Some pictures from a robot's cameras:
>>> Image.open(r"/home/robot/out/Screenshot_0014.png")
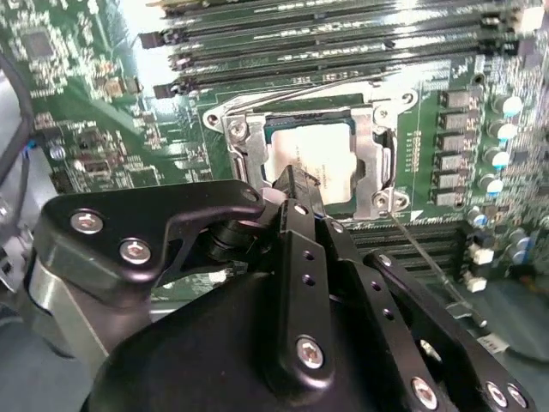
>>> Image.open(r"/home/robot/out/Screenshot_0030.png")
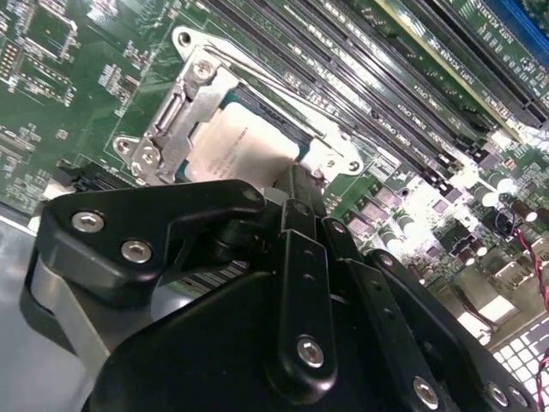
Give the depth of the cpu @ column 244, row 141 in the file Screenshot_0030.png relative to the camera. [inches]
6.0 inches.

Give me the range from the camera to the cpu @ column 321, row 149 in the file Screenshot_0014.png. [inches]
6.6 inches.

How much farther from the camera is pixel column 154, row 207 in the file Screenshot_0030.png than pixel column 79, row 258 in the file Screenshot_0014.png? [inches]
0.8 inches.

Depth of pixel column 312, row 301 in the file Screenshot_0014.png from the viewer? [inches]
3.0 inches.

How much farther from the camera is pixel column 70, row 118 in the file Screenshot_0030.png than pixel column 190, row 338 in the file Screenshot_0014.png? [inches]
3.6 inches.

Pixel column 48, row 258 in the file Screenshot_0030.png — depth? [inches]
2.6 inches.

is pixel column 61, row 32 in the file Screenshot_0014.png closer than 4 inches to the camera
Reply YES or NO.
NO.

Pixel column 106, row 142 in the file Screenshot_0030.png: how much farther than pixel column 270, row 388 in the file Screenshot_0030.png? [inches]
3.9 inches.

